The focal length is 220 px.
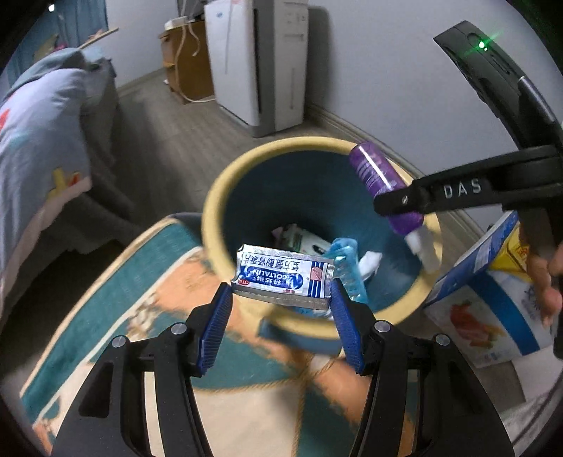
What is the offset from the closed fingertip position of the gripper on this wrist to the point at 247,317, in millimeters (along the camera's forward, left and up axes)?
(28, 27, -32)

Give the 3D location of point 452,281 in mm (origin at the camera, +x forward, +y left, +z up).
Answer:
(326, -341, -97)

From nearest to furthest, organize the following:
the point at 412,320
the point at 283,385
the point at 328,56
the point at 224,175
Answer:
the point at 283,385 → the point at 224,175 → the point at 412,320 → the point at 328,56

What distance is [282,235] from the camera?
1.270ft

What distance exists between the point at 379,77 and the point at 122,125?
1361mm

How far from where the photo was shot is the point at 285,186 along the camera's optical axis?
1.057ft

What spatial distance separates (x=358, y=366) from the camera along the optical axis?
0.207ft

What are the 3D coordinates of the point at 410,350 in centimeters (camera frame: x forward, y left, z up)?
(6.3, -4.9, -4.5)

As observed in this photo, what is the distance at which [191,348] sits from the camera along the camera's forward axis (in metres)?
0.066

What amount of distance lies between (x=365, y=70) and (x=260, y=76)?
0.331 meters

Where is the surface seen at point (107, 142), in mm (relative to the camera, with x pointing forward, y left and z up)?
(539, 624, 323)

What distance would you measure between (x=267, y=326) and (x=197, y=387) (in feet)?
0.298

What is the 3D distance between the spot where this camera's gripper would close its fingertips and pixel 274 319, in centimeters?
3.6

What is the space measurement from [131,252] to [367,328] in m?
0.250

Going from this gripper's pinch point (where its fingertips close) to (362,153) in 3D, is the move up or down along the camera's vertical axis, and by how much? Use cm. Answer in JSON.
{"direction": "up", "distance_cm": 10.4}

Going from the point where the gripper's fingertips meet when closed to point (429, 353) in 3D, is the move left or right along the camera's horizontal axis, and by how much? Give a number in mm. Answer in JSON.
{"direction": "right", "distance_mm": 57}

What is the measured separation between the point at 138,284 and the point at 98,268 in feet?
1.439

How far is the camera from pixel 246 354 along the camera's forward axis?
0.526ft

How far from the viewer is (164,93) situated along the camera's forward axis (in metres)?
1.203

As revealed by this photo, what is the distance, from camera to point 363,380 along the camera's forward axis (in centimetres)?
14.5

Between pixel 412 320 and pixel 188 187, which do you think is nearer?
pixel 412 320

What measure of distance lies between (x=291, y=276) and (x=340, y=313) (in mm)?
33

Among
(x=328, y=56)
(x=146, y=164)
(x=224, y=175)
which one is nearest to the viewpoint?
(x=224, y=175)

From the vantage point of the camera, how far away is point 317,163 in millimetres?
303

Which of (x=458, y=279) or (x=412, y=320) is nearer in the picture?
(x=458, y=279)

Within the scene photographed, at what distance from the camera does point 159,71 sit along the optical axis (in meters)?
1.774

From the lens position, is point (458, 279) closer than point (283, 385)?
No
